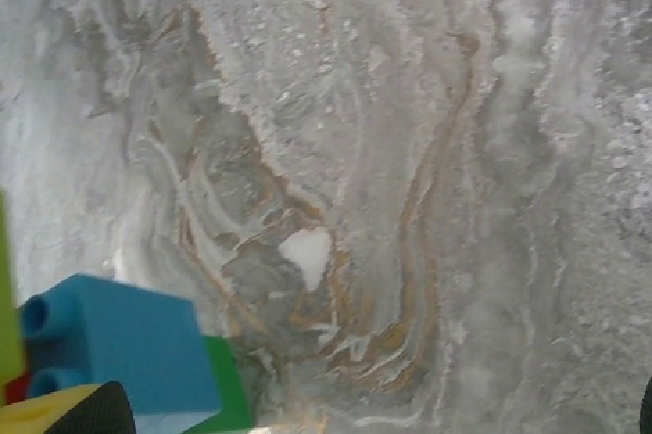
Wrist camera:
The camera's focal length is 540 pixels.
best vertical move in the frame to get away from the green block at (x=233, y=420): up
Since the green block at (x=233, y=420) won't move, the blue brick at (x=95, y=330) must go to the right in the image to meet it.
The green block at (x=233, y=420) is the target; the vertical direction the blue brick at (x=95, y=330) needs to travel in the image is down.
